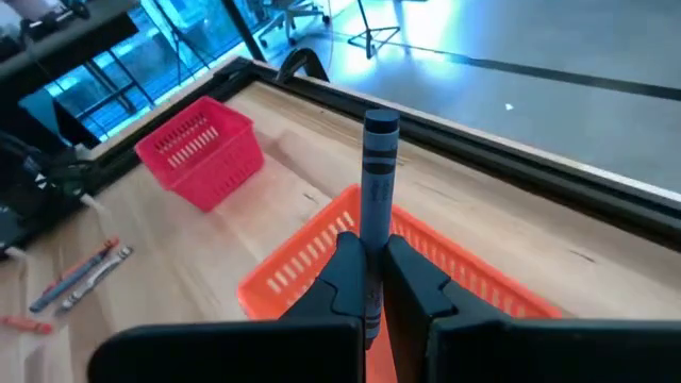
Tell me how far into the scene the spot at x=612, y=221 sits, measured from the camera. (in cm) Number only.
22.5
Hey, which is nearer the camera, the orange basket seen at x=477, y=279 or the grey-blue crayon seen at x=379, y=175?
grey-blue crayon
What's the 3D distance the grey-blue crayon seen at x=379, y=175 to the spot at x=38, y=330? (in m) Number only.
0.441
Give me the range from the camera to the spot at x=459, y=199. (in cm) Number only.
28.1
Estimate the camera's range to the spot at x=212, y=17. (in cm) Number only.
303.0
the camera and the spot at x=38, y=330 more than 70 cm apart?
No.
